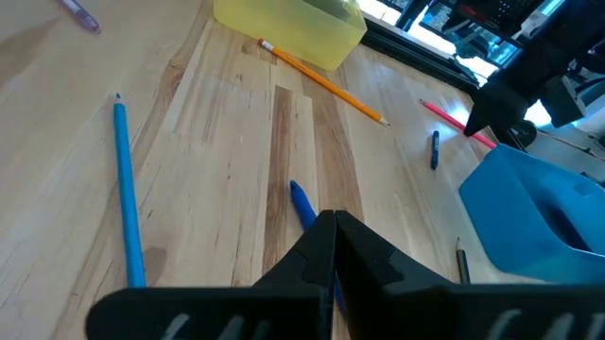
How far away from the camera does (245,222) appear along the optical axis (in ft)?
0.688

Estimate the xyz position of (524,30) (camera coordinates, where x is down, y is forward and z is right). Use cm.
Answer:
(-96.4, 209.0, 148.5)

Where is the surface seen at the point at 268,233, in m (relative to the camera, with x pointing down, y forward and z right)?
(0.044, 0.212, -0.027)

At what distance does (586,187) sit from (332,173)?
34.8cm

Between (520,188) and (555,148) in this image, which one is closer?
(520,188)

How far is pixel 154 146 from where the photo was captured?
0.708 feet

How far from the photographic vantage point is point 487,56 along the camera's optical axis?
10.444 feet

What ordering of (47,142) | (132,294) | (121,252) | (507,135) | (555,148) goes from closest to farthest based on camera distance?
(132,294)
(121,252)
(47,142)
(507,135)
(555,148)

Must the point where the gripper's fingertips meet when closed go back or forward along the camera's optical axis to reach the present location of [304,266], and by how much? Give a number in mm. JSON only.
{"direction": "back", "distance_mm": 44}

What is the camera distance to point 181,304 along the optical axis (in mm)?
35

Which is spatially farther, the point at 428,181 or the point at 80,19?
the point at 428,181

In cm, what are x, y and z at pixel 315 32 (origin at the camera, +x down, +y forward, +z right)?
(-16.6, 36.7, 0.8)

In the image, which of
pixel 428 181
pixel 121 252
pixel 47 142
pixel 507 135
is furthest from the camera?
pixel 507 135

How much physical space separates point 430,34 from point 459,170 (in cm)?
357.3

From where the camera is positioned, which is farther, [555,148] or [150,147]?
[555,148]

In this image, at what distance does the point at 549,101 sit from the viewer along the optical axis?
1.274 ft

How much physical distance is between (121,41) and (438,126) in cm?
40.2

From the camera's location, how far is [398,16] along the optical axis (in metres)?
2.842

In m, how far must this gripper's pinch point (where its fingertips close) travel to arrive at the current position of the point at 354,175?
0.187

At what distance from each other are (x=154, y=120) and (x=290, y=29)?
0.210m

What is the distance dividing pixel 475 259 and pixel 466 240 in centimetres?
2.0

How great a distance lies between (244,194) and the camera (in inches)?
8.84

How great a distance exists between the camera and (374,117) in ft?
1.232

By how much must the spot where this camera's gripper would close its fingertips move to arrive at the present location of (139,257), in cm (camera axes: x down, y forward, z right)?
(2.9, 5.5, -10.2)

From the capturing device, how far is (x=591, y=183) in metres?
0.382

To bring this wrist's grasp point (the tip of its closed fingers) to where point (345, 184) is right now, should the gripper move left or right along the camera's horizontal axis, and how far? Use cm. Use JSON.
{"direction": "right", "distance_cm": 2.3}

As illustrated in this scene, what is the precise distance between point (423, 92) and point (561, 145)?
4.206 metres
